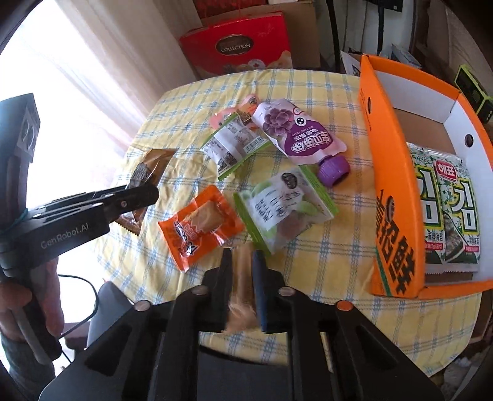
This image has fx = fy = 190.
Let me know the depth of the purple grape pouch. A rough figure will do. -> 18 centimetres
What distance separates the seaweed snack packet at (283,205) from the red gift box at (254,42)? A rough figure will do. -> 53 centimetres
What's the actual width across the seaweed snack packet at (283,205)? A rough figure will do. -> 5 centimetres
How far into the scene is the seaweed snack packet at (283,205), counting from the camera? A rough figure will do. -> 15 centimetres
